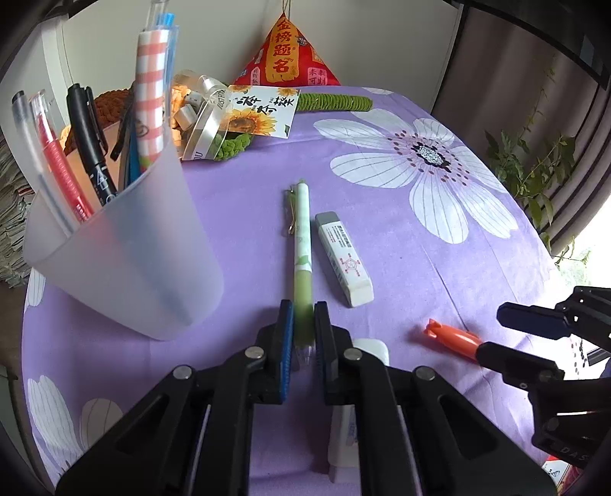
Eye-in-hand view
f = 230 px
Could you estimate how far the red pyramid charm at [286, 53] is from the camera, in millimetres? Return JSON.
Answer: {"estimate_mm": 311}
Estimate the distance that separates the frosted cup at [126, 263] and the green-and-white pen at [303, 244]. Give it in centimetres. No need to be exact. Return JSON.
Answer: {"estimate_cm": 10}
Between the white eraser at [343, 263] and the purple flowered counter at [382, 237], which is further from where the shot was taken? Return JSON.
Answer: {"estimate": "purple flowered counter"}
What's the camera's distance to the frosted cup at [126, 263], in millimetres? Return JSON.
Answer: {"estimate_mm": 56}
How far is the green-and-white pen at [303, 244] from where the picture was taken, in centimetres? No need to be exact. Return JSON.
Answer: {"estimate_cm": 14}
